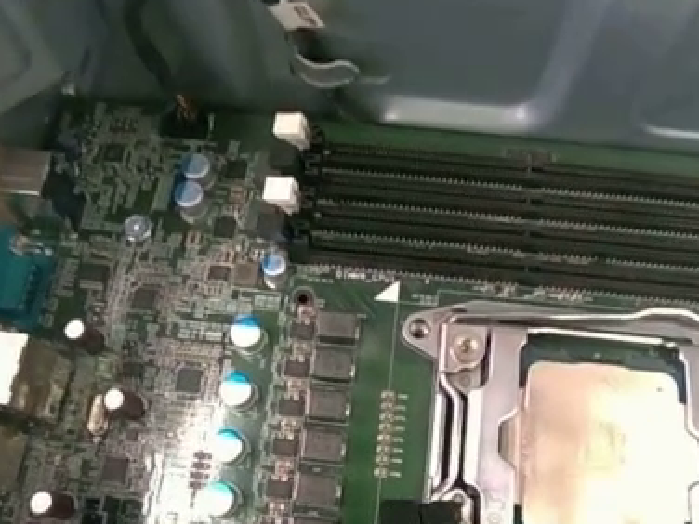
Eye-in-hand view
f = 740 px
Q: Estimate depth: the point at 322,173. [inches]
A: 8.2 in
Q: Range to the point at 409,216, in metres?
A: 0.208 m
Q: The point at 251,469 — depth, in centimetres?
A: 18.6 cm
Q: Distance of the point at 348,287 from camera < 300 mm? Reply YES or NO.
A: YES
